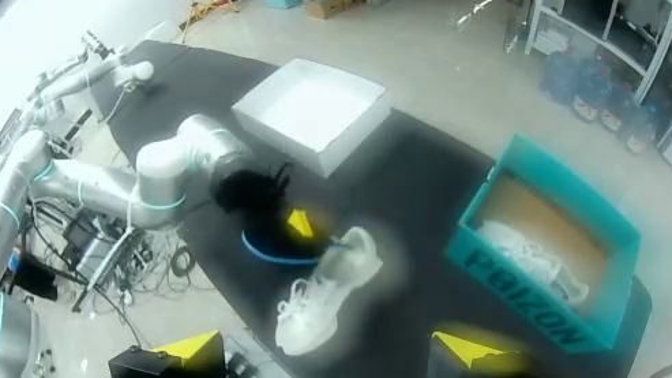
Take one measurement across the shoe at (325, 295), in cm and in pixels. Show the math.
Physical size ≈ 27.7 cm
Edges: (277, 344), (375, 246)
Size in pixels = √((375 - 277)² + (344 - 246)²) = 139 px
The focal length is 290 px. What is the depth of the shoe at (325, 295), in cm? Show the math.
Depth = focal length · physical size / size in pixels = 290 · 27.7 / 139 = 57.8 cm
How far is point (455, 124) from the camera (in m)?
1.716
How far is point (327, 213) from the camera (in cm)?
69.0
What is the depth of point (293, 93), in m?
0.889
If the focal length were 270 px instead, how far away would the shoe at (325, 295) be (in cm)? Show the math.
Depth = focal length · physical size / size in pixels = 270 · 27.7 / 139 = 53.8 cm
